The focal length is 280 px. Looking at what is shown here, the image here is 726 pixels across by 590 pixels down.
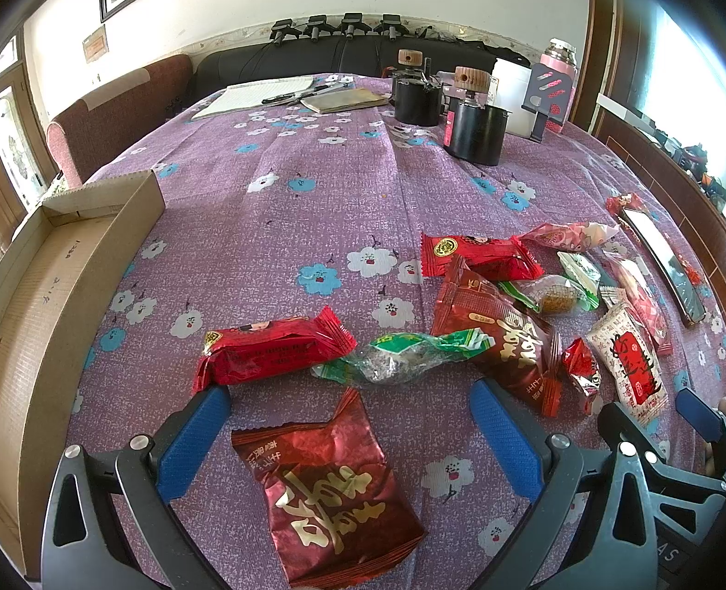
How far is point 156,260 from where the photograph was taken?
152 millimetres

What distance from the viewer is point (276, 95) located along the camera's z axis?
0.380 meters

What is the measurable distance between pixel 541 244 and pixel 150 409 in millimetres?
236

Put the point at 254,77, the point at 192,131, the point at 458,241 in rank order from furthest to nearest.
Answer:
the point at 254,77 > the point at 192,131 > the point at 458,241

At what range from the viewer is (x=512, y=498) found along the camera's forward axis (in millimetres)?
82

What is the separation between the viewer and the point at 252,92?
40.1 centimetres

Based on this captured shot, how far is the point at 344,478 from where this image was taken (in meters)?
0.074

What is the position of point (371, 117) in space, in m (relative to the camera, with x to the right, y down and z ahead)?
(0.013, -0.221, 0.306)

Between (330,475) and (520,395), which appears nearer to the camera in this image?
(330,475)

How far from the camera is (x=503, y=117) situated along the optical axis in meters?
0.198

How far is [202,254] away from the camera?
0.155 m

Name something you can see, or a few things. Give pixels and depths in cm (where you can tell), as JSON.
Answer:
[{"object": "empty cardboard box", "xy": [55, 282]}, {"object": "bright red packet", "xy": [270, 350], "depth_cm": 9.9}, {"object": "green-wrapped candy", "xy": [401, 355], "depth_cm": 10.5}, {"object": "purple flowered tablecloth", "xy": [317, 179], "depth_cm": 20.0}]

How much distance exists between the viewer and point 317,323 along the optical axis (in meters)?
0.114

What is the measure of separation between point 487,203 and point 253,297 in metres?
0.175

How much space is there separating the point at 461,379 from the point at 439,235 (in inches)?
3.56

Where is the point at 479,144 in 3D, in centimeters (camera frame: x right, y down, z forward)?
(10.6, -13.5, 21.5)

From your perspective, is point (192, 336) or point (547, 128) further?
point (547, 128)

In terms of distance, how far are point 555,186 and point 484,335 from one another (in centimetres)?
22.2
